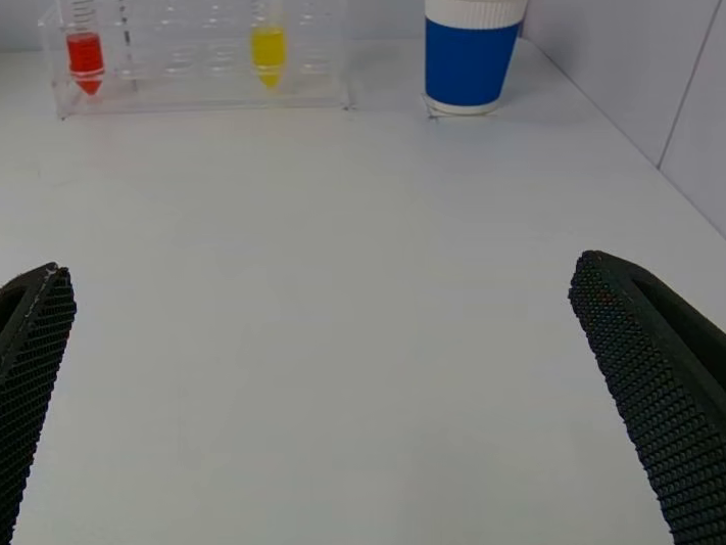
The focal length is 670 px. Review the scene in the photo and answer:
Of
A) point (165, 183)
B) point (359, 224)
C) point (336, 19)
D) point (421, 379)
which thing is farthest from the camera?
point (336, 19)

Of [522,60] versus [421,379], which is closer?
[421,379]

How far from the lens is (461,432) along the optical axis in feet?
0.91

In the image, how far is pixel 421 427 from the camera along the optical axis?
278 mm

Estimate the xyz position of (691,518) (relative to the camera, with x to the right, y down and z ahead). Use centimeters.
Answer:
(4.3, 3.2, 9.2)

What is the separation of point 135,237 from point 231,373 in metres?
0.13

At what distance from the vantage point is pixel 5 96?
54.9 cm

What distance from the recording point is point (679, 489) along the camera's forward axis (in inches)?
3.74

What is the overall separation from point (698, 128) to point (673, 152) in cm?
2.8

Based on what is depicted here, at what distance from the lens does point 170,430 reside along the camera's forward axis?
0.875 feet

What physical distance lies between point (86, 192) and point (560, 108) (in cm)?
36.8

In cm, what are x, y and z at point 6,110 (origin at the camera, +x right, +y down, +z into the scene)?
(-29.6, -13.5, 52.4)

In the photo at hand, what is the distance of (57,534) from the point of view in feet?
0.73

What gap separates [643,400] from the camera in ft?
0.34

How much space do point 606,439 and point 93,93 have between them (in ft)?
1.49

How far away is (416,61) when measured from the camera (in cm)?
63.7

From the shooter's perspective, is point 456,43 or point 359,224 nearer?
point 359,224

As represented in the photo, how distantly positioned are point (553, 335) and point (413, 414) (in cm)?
8.9

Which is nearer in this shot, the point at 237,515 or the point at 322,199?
the point at 237,515

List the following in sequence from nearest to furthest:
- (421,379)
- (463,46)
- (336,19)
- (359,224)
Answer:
(421,379), (359,224), (463,46), (336,19)

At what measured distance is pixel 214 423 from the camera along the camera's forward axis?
27.2cm

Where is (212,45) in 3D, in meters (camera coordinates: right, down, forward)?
(-0.140, -0.210, 0.613)

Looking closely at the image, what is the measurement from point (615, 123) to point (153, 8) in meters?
0.43
